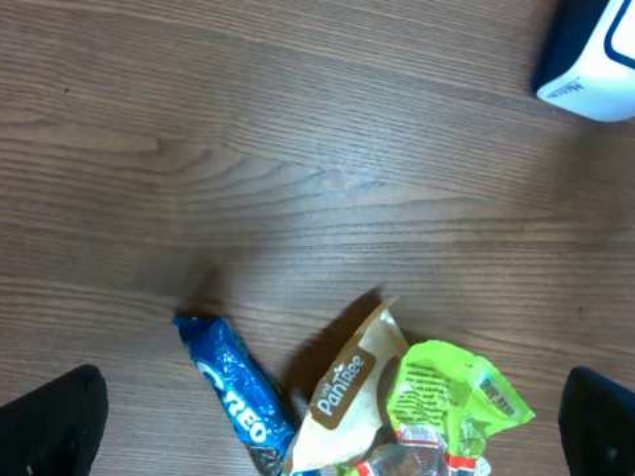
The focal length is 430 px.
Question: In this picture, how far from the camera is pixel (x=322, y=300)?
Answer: 37.4 centimetres

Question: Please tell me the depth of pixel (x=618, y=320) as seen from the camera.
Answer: 42.1 centimetres

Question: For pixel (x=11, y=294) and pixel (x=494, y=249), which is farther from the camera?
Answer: pixel (x=494, y=249)

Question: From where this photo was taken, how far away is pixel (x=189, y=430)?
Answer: 37.0 centimetres

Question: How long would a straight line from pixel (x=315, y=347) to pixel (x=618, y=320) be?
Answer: 30.8 centimetres

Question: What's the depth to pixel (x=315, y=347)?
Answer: 37.8 centimetres

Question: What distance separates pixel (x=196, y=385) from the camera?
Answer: 36.7 centimetres

